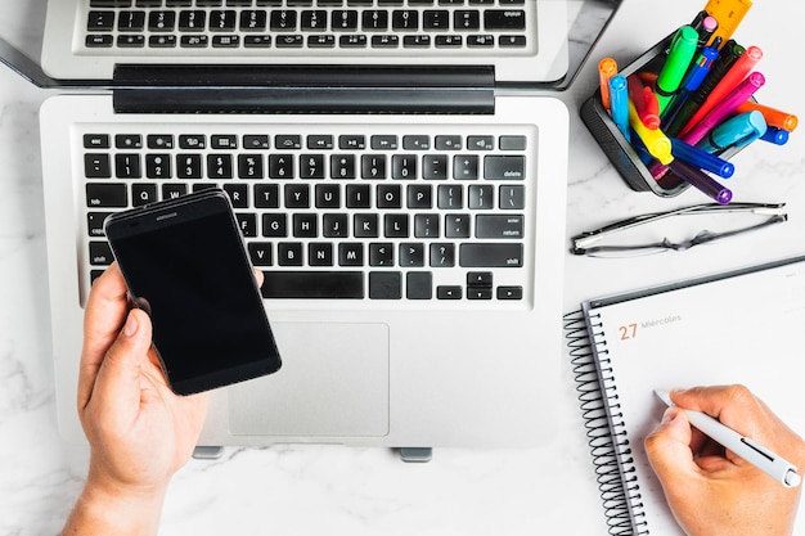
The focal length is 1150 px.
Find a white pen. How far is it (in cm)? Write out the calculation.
Pixel: (740, 445)
Endpoints: (655, 391), (801, 481)
Size in pixels = sqrt((801 - 655)^2 + (481 - 391)^2) = 172 px
True size ≈ 10.9 cm
Depth = focal length * true size / size in pixels = 1150 * 10.9 / 172 = 72.9 cm
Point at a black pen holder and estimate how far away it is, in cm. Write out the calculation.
Pixel: (620, 143)
Endpoints: (623, 68), (641, 190)
Size in pixels = sqrt((641 - 623)^2 + (190 - 68)^2) = 123 px
True size ≈ 7.9 cm
Depth = focal length * true size / size in pixels = 1150 * 7.9 / 123 = 73.9 cm
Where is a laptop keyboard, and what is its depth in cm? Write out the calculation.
Pixel: (338, 203)
Endpoints: (80, 165), (527, 226)
Size in pixels = sqrt((527 - 80)^2 + (226 - 165)^2) = 451 px
True size ≈ 28.5 cm
Depth = focal length * true size / size in pixels = 1150 * 28.5 / 451 = 72.7 cm
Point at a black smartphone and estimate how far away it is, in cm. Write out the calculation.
Pixel: (194, 289)
Endpoints: (156, 205), (235, 382)
Size in pixels = sqrt((235 - 156)^2 + (382 - 205)^2) = 194 px
True size ≈ 11.7 cm
Depth = focal length * true size / size in pixels = 1150 * 11.7 / 194 = 69.4 cm
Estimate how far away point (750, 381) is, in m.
0.787
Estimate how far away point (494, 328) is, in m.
0.739
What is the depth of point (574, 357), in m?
0.791
